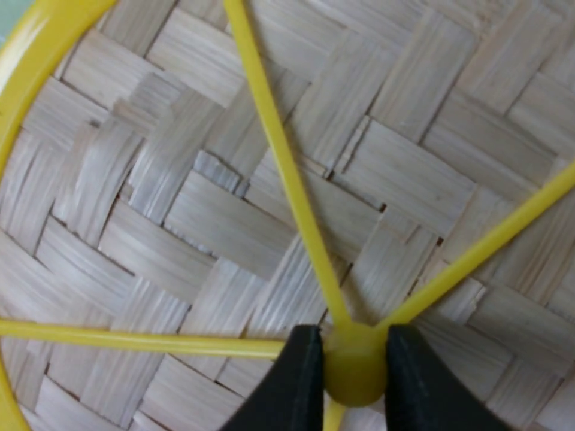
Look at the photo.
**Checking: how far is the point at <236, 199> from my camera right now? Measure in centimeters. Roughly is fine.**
14

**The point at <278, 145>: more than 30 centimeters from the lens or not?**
No.

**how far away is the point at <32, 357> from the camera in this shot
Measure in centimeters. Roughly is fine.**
16

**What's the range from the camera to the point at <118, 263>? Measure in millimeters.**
147

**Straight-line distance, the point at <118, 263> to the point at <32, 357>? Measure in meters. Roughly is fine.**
0.04

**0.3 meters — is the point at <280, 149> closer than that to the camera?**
Yes.

